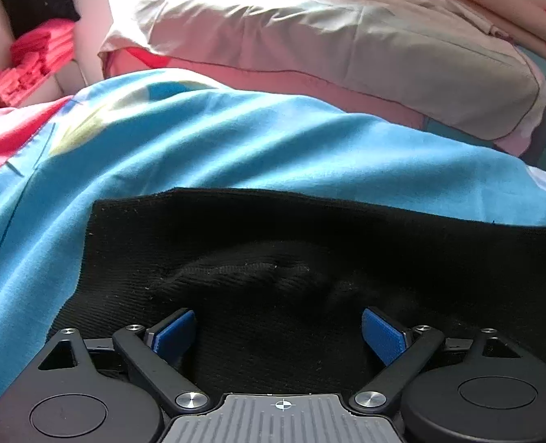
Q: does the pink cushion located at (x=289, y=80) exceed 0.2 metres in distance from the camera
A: yes
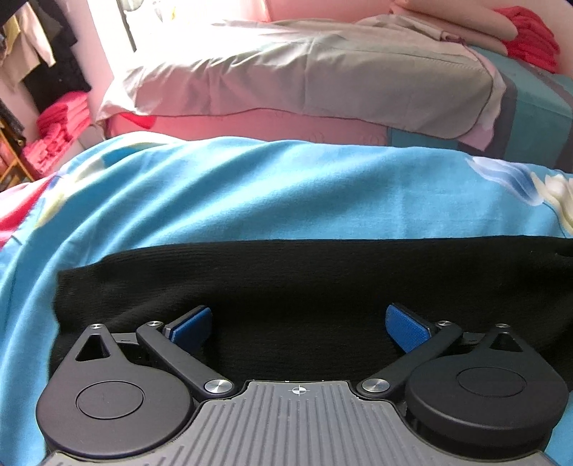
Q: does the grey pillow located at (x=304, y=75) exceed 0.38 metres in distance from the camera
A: yes
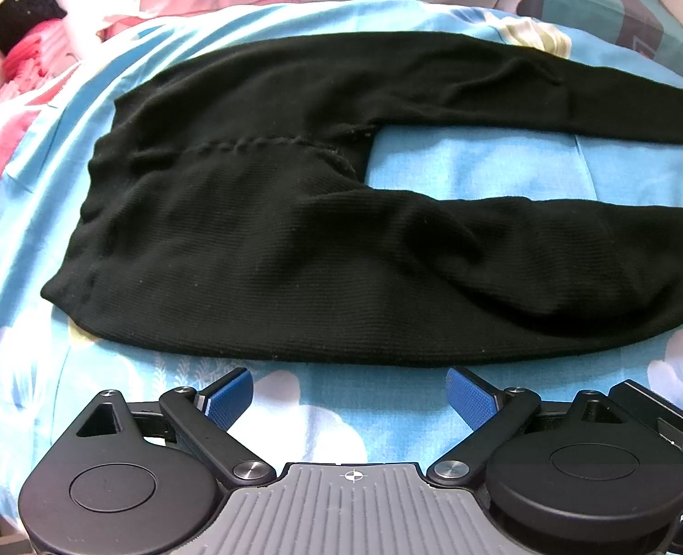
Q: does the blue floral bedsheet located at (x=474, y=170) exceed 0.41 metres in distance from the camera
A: no
